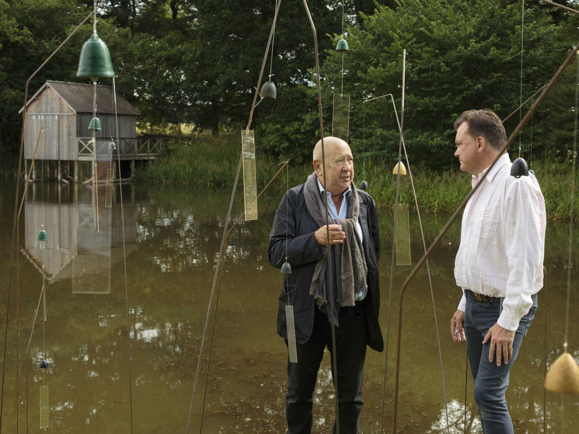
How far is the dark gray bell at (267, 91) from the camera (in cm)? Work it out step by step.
Edges: (268, 81), (268, 97)
Real size ≈ 5.7 cm
Size in pixels = 97 - 81 = 16 px
Focal length ≈ 570 px
Distance from the camera = focal length * real size / size in pixels = 570 * 5.7 / 16 = 203.1 cm
